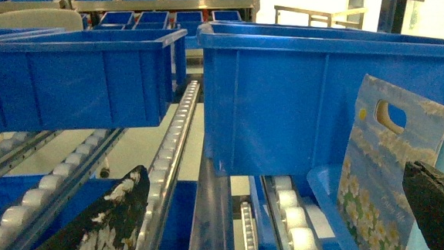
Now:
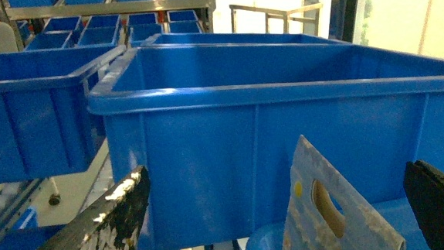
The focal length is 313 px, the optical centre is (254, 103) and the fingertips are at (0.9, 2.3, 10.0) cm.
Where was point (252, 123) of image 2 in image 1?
[321, 70]
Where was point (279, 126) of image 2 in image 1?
[344, 76]
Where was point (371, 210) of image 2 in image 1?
[429, 102]
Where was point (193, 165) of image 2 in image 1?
[271, 102]
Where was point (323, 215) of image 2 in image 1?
[385, 125]
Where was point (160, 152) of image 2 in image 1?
[248, 86]
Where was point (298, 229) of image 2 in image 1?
[360, 148]
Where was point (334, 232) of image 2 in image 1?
[395, 132]
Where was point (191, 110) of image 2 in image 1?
[275, 52]
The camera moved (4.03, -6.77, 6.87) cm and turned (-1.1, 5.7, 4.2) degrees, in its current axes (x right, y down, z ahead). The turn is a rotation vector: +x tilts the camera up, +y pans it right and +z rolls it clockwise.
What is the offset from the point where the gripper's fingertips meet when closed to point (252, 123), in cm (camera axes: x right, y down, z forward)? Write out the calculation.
Match in image 1: (321, 70)
Lens distortion: small
Without the rotation = (321, 70) rotated by (1.1, -5.7, -4.2) degrees = (286, 61)
Parallax in y = 61 - 123 = -62 px
Pixels from centre = 61 - 103 = -42 px
Depth = (focal length * move down - pixels from centre * move ahead) / parallax = (313 * (-6.77) - (-42) * 6.87) / (-62) = (-2119.01 - (-288.54)) / (-62) = -1830.47 / (-62) = 29.5 cm
Right of the camera = (x - centre x) * depth / focal length = (252 - 254) * 29.5 / 313 = -0.2 cm
Down from the camera = (y - centre y) * depth / focal length = (123 - 103) * 29.5 / 313 = 1.9 cm
From the fingertips = (right, down, depth) - fingertips = (-0.2, 1.9, 29.5) - (0.9, 2.3, 10.0) = (-1.1, -0.4, 19.5) cm
Between the fingers? no
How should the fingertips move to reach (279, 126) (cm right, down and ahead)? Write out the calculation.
Match in image 1: (344, 76)
Lens distortion: small
Without the rotation = (344, 76) rotated by (1.1, -5.7, -4.2) degrees = (309, 65)
Parallax in y = 65 - 126 = -61 px
Pixels from centre = 65 - 103 = -38 px
Depth = (focal length * move down - pixels from centre * move ahead) / parallax = (313 * (-6.77) - (-38) * 6.87) / (-61) = (-2119.01 - (-261.06)) / (-61) = -1857.95 / (-61) = 30.5 cm
Right of the camera = (x - centre x) * depth / focal length = (279 - 254) * 30.5 / 313 = 2.4 cm
Down from the camera = (y - centre y) * depth / focal length = (126 - 103) * 30.5 / 313 = 2.2 cm
From the fingertips = (right, down, depth) - fingertips = (2.4, 2.2, 30.5) - (0.9, 2.3, 10.0) = (1.5, -0.1, 20.5) cm
Between the fingers? no
